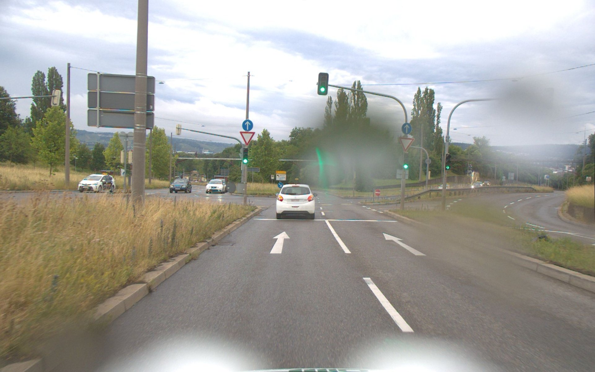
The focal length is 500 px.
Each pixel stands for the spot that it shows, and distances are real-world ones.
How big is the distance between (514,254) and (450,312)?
489cm

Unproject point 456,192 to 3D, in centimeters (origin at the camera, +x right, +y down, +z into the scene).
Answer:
(1559, 95, 5060)

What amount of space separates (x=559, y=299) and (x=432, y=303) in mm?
1847

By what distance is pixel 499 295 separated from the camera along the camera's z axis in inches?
280

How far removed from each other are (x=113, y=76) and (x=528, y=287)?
42.0 feet

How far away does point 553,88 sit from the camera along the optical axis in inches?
991

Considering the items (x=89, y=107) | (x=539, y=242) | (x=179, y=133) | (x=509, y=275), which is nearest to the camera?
(x=509, y=275)

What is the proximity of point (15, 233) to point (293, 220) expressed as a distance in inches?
531

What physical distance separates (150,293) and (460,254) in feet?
23.3

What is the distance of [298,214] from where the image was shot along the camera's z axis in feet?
69.8

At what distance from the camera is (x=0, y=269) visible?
5889mm

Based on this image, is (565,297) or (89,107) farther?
(89,107)

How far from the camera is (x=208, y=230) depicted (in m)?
12.7

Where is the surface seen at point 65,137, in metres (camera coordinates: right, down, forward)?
(-24.48, -4.49, 51.70)

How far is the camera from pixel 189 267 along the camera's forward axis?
922cm

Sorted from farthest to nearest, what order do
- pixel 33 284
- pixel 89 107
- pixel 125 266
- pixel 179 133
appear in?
pixel 179 133 > pixel 89 107 > pixel 125 266 > pixel 33 284

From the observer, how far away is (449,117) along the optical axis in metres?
26.2

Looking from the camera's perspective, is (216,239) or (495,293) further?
(216,239)

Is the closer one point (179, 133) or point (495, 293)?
point (495, 293)

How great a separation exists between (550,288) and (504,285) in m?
0.66

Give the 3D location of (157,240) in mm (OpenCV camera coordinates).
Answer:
(-2721, 1031, 9413)

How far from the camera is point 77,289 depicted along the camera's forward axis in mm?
5401

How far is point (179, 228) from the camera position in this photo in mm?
10789
